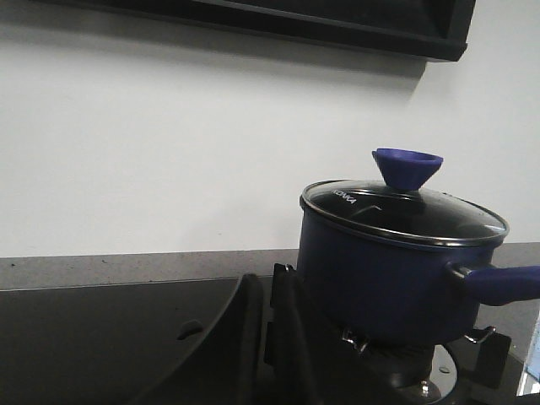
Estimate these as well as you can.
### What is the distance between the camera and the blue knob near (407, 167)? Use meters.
About 0.342 m

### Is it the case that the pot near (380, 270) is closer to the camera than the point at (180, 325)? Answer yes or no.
Yes

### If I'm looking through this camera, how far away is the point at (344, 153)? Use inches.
About 25.0 in

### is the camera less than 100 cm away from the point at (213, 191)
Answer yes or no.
Yes

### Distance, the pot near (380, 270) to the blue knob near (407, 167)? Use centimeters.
About 9.3 cm

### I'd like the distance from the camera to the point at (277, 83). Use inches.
About 22.8 in

